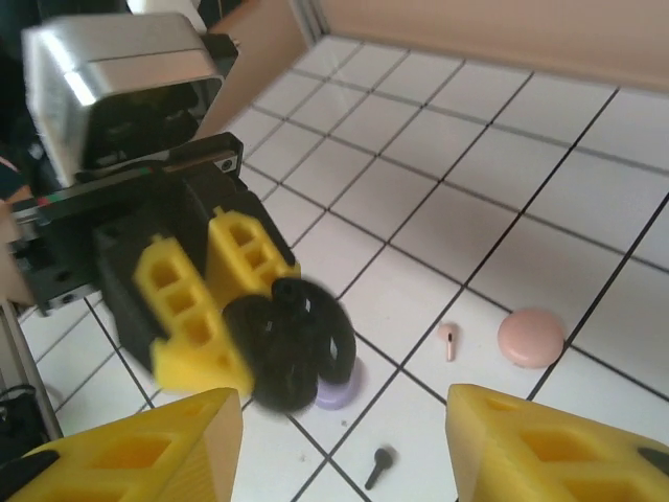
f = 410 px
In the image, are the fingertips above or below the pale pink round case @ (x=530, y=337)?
below
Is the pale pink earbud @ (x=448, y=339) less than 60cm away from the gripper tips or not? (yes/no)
yes
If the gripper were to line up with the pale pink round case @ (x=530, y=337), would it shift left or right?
right
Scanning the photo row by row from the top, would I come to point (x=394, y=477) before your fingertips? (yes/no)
no
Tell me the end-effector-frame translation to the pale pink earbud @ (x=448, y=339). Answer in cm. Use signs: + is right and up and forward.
[10, -16, 23]
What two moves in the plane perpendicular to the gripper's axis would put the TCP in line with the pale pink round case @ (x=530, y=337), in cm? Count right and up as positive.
[16, -14]
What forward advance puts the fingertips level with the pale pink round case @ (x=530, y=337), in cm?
20
